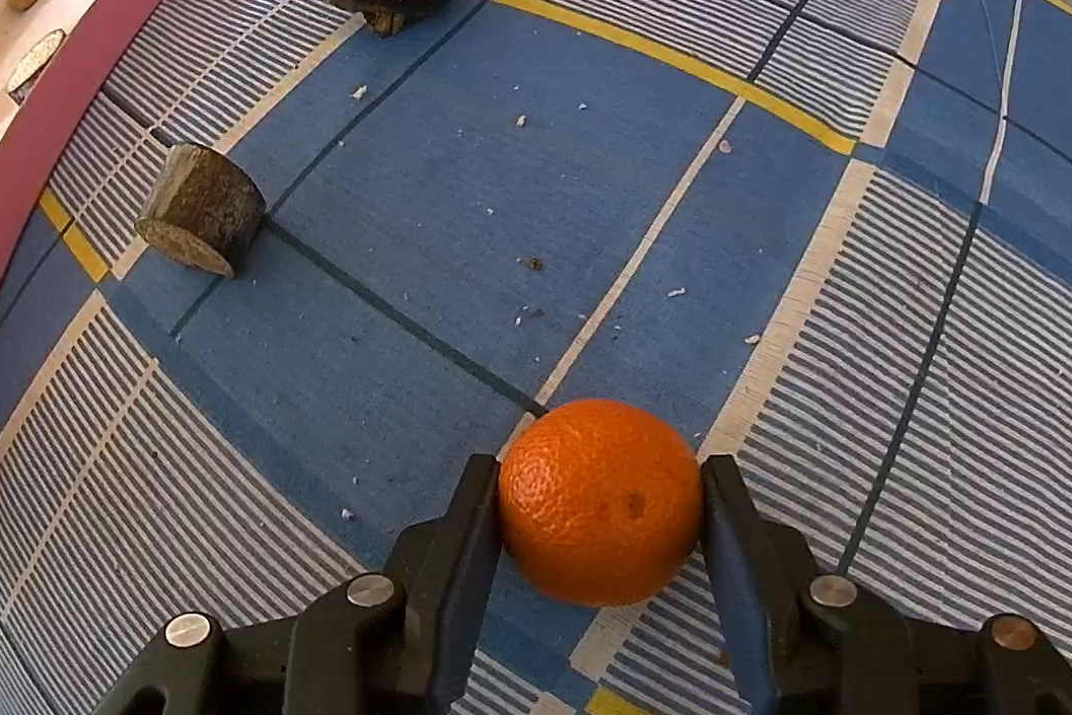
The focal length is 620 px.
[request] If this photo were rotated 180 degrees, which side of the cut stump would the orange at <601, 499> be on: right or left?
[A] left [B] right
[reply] [A]
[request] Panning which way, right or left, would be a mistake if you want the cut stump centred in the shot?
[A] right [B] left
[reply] [A]
